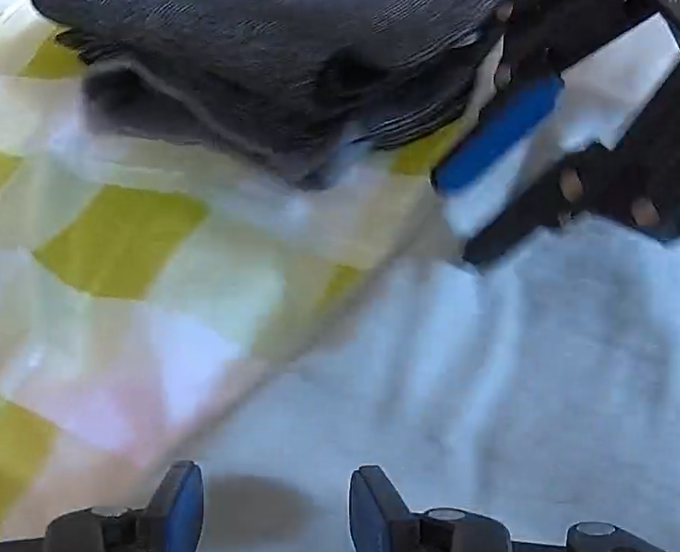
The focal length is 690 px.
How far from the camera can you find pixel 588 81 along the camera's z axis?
0.324 metres

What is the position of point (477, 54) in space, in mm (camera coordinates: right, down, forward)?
(69, -109, 324)

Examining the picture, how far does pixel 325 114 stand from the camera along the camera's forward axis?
0.857 feet

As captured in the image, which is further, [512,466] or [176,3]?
[176,3]

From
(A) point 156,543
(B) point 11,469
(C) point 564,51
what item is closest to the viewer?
(A) point 156,543

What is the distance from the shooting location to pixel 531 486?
0.636 feet

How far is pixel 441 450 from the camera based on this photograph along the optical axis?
0.667 feet

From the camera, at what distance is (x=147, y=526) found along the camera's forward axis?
0.325 ft

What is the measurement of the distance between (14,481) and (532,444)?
161 mm

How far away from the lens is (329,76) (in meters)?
0.253

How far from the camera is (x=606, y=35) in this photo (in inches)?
8.32

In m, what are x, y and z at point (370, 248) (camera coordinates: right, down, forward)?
(0.012, -0.011, 0.270)

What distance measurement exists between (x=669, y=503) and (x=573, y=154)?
11.1cm

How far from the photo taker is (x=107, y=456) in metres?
0.197

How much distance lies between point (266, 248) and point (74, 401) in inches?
3.72

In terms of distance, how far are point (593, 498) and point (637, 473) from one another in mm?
17

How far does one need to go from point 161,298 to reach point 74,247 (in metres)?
0.049

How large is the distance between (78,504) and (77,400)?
0.127 ft

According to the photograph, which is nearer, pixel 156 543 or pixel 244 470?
pixel 156 543

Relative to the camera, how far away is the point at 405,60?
0.936 ft

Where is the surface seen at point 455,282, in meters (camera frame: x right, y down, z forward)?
(0.042, 0.002, 0.250)

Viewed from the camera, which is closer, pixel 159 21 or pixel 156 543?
pixel 156 543

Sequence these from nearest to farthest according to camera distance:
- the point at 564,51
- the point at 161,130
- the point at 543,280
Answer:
the point at 564,51 < the point at 543,280 < the point at 161,130
